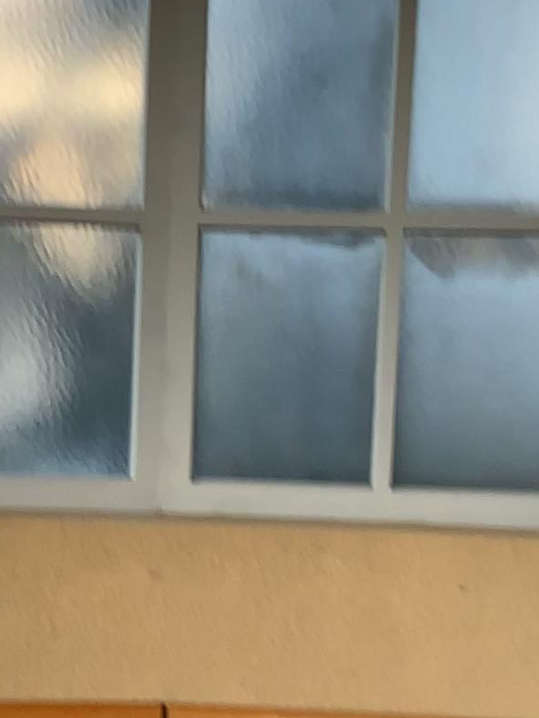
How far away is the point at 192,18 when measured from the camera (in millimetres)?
3739

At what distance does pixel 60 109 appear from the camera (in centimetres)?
373

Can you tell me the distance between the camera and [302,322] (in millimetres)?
3818

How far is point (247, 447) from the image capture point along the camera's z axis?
380 cm

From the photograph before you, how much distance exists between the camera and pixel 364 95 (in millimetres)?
3804

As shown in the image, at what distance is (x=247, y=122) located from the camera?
12.5 feet

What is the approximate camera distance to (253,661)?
3611 mm

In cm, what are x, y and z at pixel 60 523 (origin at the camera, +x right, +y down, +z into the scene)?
(-52, 41, 360)

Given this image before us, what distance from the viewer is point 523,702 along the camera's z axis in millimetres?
3610

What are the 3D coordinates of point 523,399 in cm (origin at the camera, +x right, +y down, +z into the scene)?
(64, 11, 380)

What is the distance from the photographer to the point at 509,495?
3.76 meters
